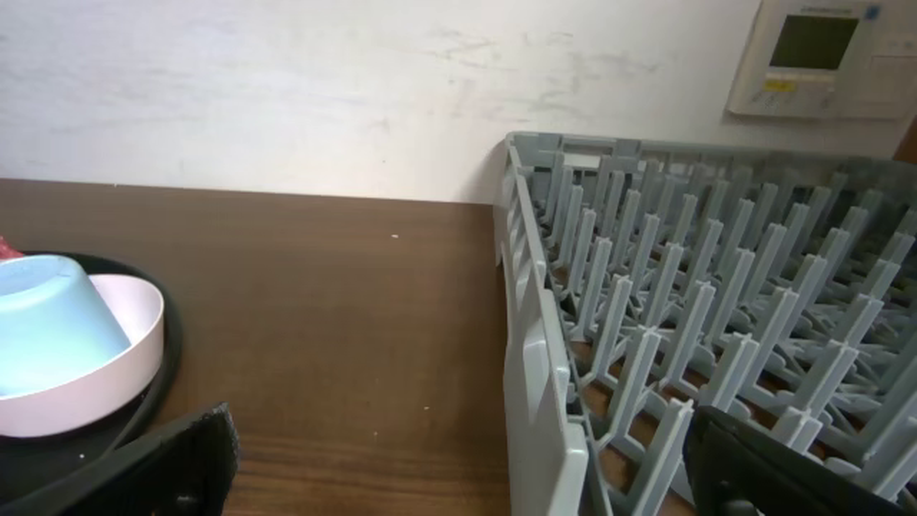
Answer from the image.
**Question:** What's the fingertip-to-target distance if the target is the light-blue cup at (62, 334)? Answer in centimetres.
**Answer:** About 28.2 cm.

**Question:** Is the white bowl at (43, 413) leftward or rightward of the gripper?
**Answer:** Left.

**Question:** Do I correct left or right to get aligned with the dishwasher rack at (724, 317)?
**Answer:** Right.

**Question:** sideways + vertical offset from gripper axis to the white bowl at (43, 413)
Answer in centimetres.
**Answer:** 23.2 cm to the left, 11.7 cm down.

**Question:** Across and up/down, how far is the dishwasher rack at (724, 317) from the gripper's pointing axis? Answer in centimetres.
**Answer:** 21.7 cm to the right, 12.9 cm down.

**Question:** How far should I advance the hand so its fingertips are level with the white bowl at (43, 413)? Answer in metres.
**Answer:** About 0.126 m.

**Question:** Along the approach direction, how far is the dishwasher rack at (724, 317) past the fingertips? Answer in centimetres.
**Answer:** About 25.0 cm.

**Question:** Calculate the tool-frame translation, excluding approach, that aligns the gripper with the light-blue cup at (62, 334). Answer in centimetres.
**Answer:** 22.6 cm to the left, 8.0 cm down.

